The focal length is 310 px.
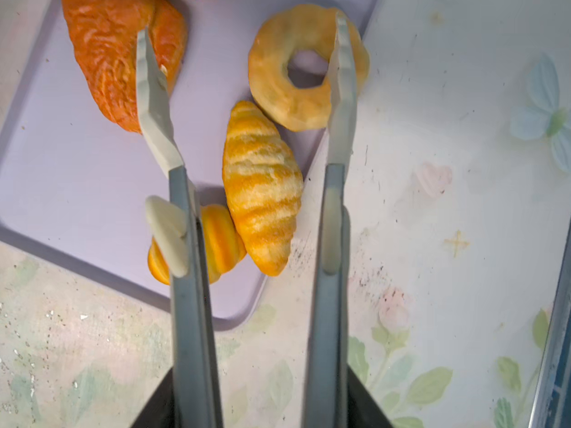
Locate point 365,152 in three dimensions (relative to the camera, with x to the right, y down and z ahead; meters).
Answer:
(0.077, -0.057, 0.316)

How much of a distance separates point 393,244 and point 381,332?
0.280 ft

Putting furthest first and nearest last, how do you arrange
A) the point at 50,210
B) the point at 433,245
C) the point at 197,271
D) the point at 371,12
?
the point at 433,245 > the point at 371,12 > the point at 50,210 > the point at 197,271

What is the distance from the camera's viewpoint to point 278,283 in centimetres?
31.1

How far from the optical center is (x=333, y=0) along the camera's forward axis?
0.976 feet

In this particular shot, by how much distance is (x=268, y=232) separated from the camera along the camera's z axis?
24.9 centimetres

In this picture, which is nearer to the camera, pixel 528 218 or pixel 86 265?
pixel 86 265

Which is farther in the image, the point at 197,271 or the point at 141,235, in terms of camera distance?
the point at 141,235

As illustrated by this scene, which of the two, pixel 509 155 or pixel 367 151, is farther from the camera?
pixel 509 155

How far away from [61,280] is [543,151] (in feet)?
1.639

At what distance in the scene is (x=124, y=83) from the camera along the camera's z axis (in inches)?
9.48

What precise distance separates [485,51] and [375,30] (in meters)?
0.114

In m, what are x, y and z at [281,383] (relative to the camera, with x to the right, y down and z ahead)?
(-0.006, 0.159, 0.318)

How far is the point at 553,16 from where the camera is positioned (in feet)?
1.108

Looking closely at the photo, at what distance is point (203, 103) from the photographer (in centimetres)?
28.3

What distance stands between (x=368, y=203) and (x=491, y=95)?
163 mm

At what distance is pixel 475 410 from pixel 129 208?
408 millimetres

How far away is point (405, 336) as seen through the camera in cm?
33.7

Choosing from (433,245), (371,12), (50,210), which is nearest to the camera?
(50,210)

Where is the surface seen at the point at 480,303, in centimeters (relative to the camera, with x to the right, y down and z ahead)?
(20.1, 8.6, 34.9)

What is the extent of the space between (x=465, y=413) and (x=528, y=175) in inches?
9.61

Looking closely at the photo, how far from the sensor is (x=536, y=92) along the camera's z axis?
341 millimetres

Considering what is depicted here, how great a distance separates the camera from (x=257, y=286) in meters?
0.301
